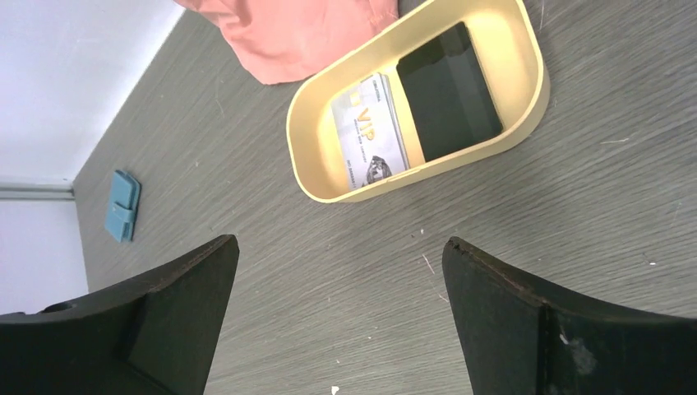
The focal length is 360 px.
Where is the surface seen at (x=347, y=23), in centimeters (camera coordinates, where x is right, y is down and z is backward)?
(0.3, -14.8, -29.3)

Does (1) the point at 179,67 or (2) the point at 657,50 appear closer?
(2) the point at 657,50

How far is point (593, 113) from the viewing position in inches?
8.05

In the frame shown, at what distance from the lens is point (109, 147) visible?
64.9 centimetres

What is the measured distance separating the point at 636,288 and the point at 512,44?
0.529ft

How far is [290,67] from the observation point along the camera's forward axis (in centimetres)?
34.9

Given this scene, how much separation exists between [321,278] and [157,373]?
247mm

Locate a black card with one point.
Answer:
[448, 90]

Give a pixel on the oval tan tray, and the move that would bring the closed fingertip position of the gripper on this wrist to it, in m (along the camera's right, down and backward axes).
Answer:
(312, 177), offset (-0.023, -0.039, -0.150)

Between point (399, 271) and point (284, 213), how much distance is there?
0.138 meters

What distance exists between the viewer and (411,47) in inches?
10.42

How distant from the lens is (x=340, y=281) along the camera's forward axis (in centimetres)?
31.7

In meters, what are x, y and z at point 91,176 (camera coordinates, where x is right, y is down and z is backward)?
(-0.505, -0.051, -0.704)

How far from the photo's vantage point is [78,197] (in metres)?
0.754

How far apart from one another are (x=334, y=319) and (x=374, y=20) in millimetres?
255

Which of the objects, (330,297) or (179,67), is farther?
(179,67)

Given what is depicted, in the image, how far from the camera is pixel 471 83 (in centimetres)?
23.8

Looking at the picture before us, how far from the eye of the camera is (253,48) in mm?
373

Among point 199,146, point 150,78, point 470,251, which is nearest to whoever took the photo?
point 470,251
